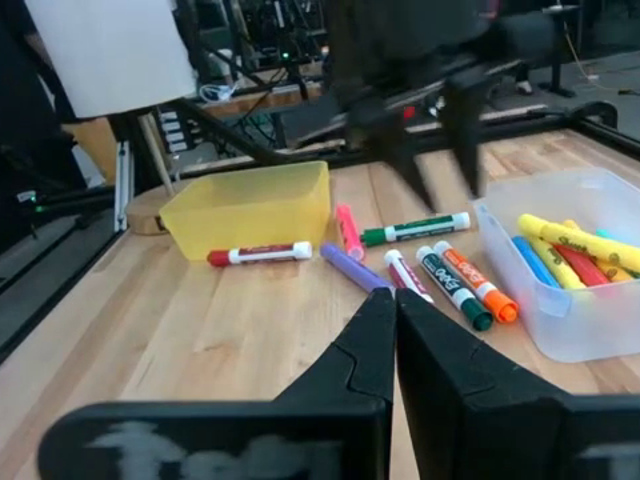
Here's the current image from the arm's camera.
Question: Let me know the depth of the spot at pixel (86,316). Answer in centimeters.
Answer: 46.9 cm

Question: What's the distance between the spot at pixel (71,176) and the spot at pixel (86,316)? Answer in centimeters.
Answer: 339.5 cm

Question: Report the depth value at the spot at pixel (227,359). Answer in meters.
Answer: 0.360 m

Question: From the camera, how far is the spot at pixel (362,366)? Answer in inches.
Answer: 2.6 in

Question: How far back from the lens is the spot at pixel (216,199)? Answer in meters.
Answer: 0.593 m

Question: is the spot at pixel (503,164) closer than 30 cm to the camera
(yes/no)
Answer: no

